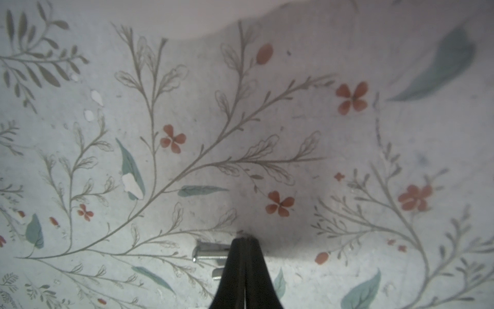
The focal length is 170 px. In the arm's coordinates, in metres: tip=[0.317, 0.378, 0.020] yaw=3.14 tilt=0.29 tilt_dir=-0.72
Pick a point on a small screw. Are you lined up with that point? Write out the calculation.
Small screw: at (211, 254)
Going straight down, the gripper lands at: (247, 242)
Gap right in the picture ~ -0.022 m
Gap up in the picture ~ -0.011 m
Picture right, in the arm's axes = (cos(yaw), sin(yaw)) = (cos(3.14), sin(3.14)) = (-1.000, 0.002)
Picture up, in the arm's axes = (-sin(yaw), cos(yaw)) = (-0.002, -1.000)
Move = gap right * picture right + gap up * picture up = -0.022 * (-1.000, 0.002) + (-0.011) * (-0.002, -1.000) = (0.022, 0.011) m
New position = tip + move = (0.317, 0.378) + (0.022, 0.011) = (0.339, 0.389) m
Length of the move = sqrt(0.022**2 + 0.011**2) = 0.025 m
Lined up (within 0.02 m)? 0.025 >= 0.02, so no
